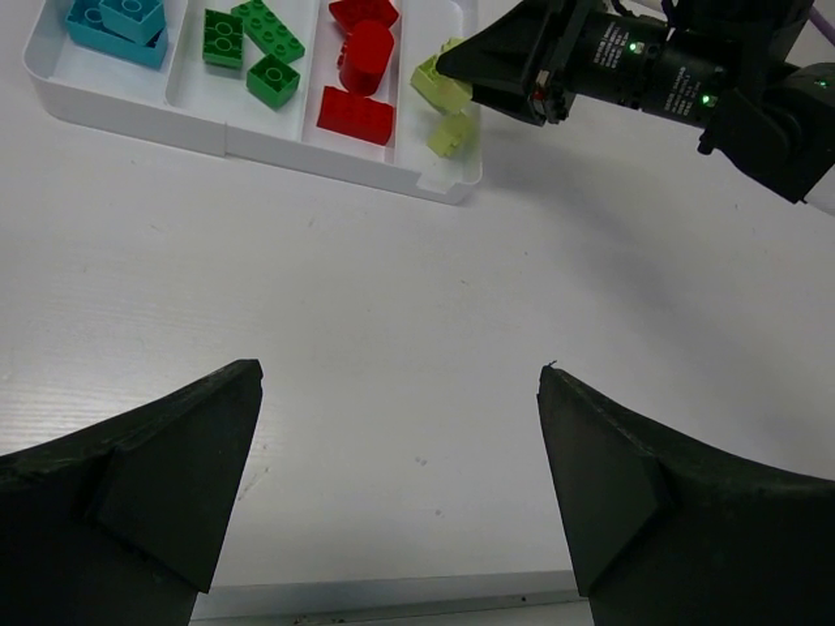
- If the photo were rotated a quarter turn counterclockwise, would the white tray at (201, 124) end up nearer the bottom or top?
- bottom
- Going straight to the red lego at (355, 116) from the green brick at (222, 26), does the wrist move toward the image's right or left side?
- right
